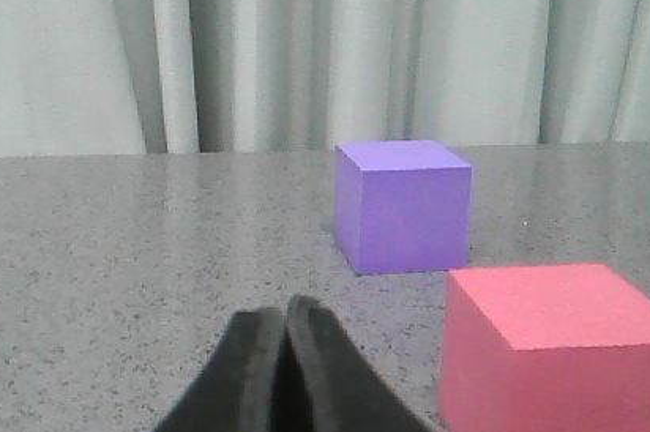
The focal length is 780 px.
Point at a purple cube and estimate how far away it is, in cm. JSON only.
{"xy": [403, 191], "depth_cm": 41.1}
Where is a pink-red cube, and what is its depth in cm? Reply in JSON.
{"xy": [568, 372], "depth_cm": 23.5}
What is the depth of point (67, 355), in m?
0.341
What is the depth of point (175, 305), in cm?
38.8
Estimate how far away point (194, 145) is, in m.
0.661
